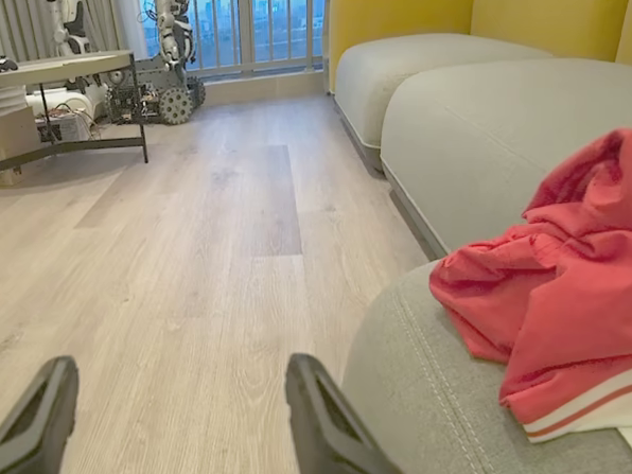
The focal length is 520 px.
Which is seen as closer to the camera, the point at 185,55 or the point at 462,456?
the point at 462,456

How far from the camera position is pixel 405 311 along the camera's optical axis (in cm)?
48.9

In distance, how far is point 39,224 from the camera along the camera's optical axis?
5.476 feet

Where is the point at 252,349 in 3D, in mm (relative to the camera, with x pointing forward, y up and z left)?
(1002, -216, 117)

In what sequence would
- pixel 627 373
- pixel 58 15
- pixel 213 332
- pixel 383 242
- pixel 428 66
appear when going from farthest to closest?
pixel 58 15, pixel 428 66, pixel 383 242, pixel 213 332, pixel 627 373

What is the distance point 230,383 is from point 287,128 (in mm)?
1985

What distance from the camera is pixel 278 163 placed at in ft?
7.18

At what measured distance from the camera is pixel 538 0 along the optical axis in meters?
2.10

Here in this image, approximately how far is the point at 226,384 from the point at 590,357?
0.68 m

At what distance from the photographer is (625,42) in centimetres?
168.8

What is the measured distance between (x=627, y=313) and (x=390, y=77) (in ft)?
5.17

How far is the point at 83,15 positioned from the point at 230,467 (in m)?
3.23

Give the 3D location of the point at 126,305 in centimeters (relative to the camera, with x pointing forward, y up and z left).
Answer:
(115.9, -15.9, 42.9)

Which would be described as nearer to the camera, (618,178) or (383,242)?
(618,178)

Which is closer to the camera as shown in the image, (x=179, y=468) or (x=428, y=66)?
(x=179, y=468)

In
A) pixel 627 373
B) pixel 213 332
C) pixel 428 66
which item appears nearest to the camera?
pixel 627 373

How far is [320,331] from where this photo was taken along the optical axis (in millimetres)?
1063

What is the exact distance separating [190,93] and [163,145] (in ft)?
2.83

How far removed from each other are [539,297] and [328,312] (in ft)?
2.65

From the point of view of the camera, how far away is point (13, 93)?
214.6cm

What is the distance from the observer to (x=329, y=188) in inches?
73.62

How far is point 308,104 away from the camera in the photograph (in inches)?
129.05

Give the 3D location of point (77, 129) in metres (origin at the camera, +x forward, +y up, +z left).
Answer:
(2.753, 0.598, 1.283)
